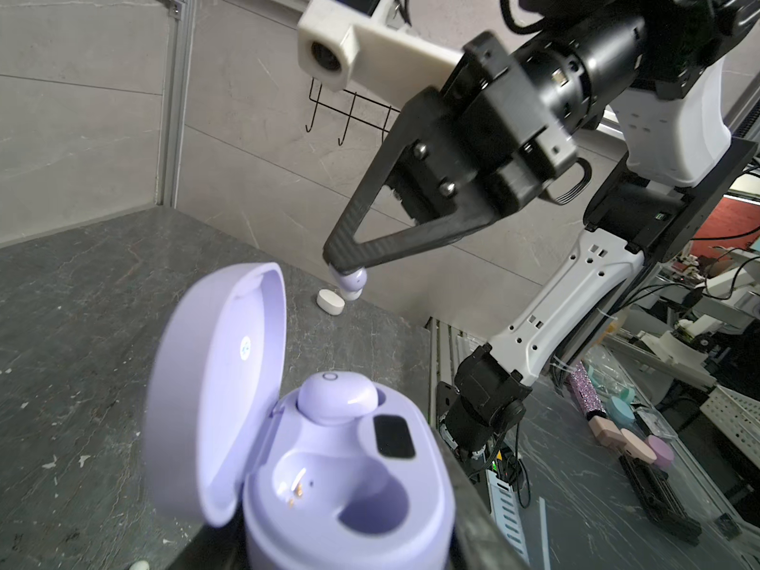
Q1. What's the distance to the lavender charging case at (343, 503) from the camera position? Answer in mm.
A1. I'd estimate 60mm.

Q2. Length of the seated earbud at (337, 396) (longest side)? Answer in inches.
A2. About 0.8in.

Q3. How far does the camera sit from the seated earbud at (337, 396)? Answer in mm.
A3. 80mm or so.

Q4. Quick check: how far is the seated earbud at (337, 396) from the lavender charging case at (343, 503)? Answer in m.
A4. About 0.023m, straight-line.

